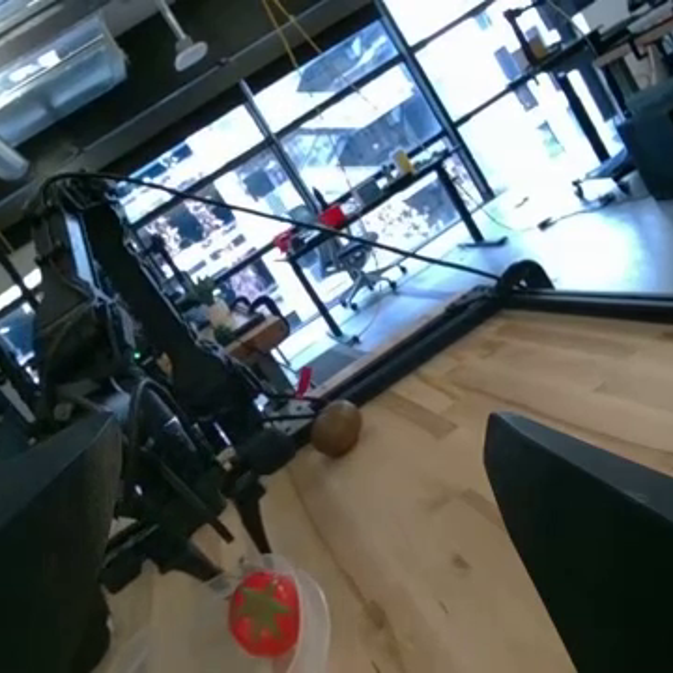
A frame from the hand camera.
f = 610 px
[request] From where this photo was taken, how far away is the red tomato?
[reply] Approx. 408 millimetres.
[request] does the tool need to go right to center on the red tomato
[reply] No.
